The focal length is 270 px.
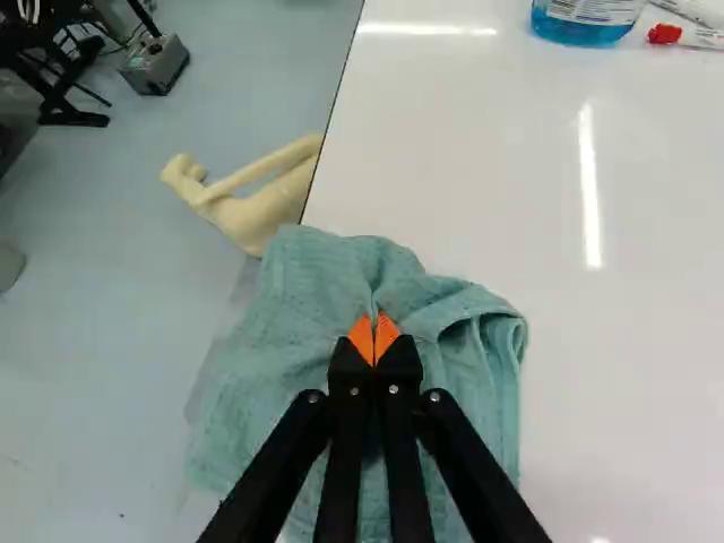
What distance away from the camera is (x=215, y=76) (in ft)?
5.110

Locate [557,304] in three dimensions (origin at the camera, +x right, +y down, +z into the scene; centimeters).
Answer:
(13.2, 1.6, 19.3)

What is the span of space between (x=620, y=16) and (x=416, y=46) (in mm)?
211

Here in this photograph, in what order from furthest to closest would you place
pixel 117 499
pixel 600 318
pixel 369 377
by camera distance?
pixel 117 499 > pixel 600 318 > pixel 369 377

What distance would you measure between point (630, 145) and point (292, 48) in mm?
1948

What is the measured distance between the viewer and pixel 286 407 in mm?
169

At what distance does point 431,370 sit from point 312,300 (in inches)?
3.72

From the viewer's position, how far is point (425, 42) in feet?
0.994

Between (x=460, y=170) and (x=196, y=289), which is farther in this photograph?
(x=196, y=289)

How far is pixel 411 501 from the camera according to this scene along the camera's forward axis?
84mm

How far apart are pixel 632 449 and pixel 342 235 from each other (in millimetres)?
242

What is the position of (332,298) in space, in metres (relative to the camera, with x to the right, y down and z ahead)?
(-0.030, 0.011, 0.193)

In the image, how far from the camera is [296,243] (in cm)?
21.4

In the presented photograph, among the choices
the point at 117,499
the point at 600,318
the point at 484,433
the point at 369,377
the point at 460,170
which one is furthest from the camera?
the point at 117,499

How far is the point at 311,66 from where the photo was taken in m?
1.476

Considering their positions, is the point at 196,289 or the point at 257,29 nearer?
the point at 196,289

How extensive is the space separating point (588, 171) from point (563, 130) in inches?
1.93

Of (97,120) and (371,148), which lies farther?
(97,120)

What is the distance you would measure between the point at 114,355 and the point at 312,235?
1301 millimetres

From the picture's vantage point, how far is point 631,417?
0.539 feet

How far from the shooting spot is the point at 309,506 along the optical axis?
0.492 ft

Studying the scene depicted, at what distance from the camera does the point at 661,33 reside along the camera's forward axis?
0.272 m

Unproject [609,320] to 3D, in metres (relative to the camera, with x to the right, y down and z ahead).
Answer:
(0.164, 0.027, 0.186)
